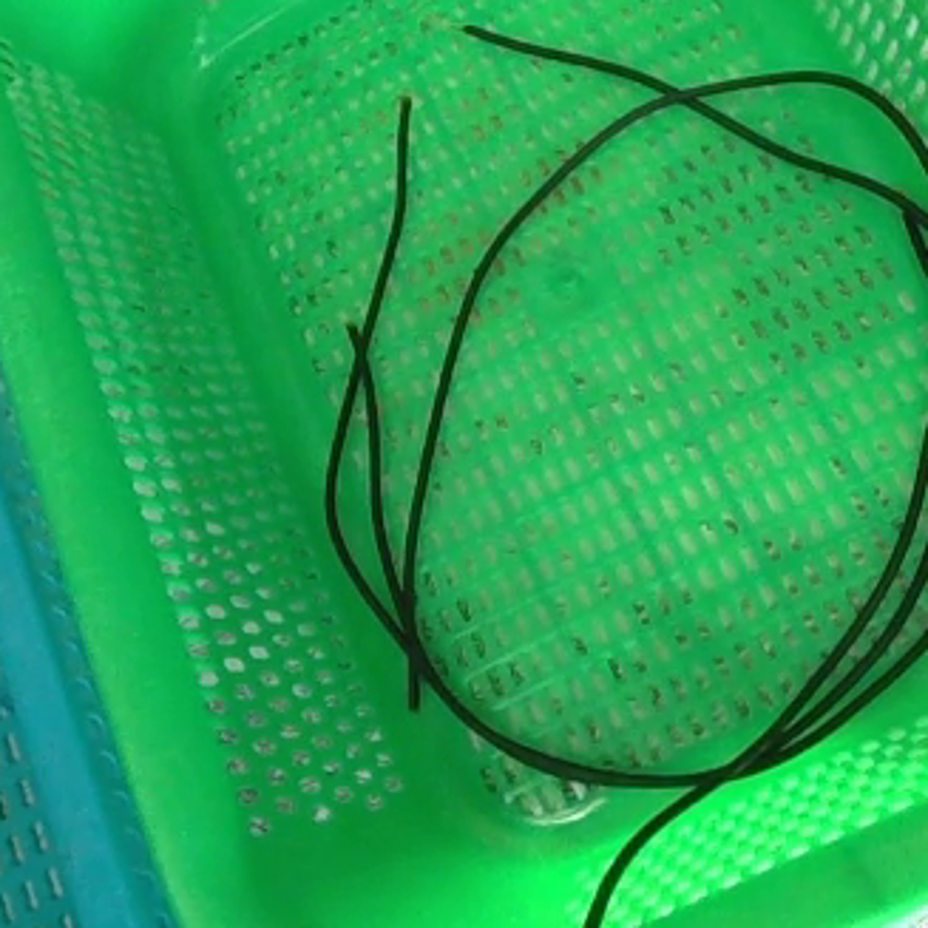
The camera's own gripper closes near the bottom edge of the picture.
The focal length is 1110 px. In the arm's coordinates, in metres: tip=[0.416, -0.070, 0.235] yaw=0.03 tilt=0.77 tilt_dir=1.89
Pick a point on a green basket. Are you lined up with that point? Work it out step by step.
Green basket: at (177, 15)
Spot straight below the gripper: (704, 859)
Gap right in the image ≈ -0.163 m
Gap up in the image ≈ 0.276 m
Image right, in the arm's axes = (cos(yaw), sin(yaw)) = (cos(0.03), sin(0.03)) = (1.000, 0.030)
Image up, in the arm's axes = (-sin(yaw), cos(yaw)) = (-0.030, 1.000)
Move = gap right × image right + gap up × image up = -0.163 × (1.000, 0.030) + 0.276 × (-0.030, 1.000) = (-0.171, 0.271) m
Goal = tip + move = (0.416, -0.070) + (-0.171, 0.271) = (0.245, 0.201) m
Length of the move = √((-0.171)² + 0.271²) = 0.320 m
Lined up (within 0.02 m)? 0.320 ≥ 0.02, so no
